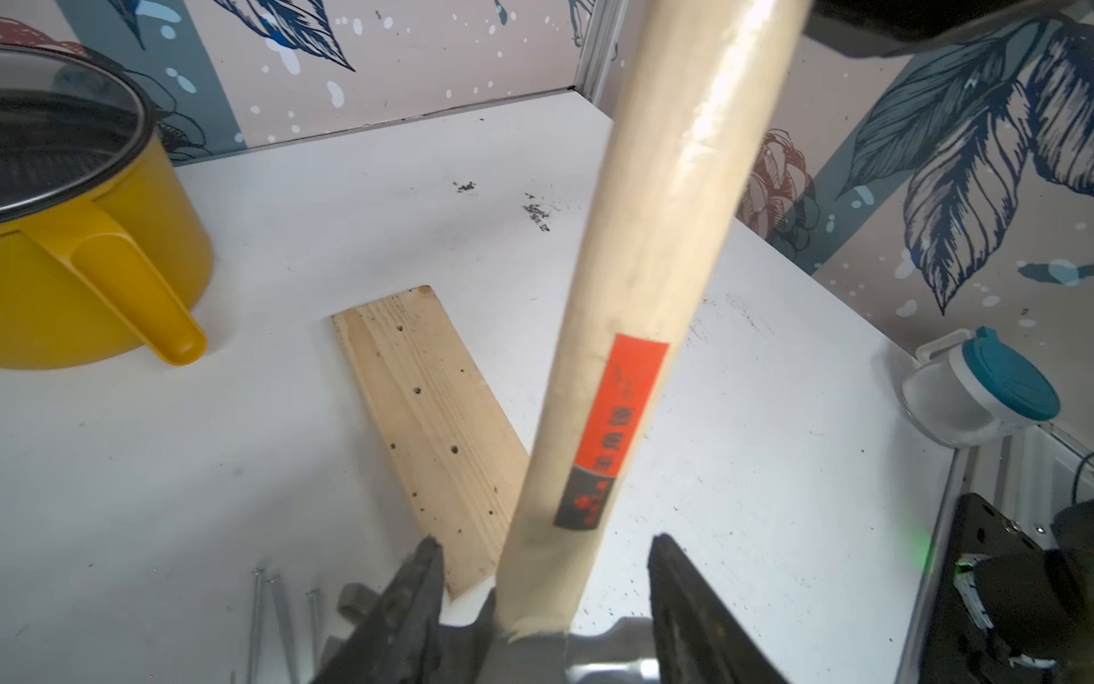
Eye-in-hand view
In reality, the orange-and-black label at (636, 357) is 1.3 centimetres wide.
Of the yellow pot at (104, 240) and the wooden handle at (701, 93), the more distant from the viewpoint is the yellow pot.
